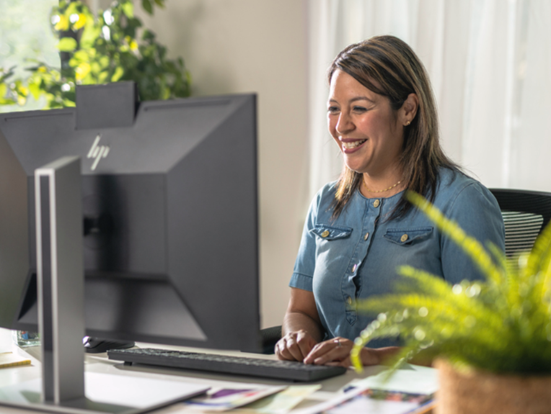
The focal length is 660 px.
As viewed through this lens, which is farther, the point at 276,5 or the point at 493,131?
the point at 276,5

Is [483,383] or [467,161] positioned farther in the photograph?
[467,161]

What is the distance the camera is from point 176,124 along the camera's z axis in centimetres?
97

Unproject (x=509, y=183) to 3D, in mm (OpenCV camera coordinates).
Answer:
(849, -85, 2387)

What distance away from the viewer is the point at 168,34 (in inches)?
128

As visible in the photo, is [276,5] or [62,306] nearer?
[62,306]

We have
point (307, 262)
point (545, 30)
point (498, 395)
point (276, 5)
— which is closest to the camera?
point (498, 395)

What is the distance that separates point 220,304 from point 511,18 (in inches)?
73.9

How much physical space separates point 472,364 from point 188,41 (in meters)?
2.78

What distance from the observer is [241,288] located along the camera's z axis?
906 mm

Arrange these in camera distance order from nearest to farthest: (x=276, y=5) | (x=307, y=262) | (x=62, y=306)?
(x=62, y=306) < (x=307, y=262) < (x=276, y=5)

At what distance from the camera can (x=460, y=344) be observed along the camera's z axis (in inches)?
25.6

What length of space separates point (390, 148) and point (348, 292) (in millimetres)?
391

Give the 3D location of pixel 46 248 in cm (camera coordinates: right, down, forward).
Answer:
(-34, 6, 100)

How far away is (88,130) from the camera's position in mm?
1039

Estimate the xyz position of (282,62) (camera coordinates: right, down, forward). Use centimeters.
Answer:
(3, -64, 293)

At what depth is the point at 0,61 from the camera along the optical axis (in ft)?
10.1

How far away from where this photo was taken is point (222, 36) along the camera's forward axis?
3.09 meters

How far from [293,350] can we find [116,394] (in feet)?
1.17

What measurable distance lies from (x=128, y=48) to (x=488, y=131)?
1.60 m

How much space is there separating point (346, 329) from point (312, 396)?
62cm

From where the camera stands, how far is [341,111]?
5.60 feet

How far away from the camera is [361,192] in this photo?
175cm
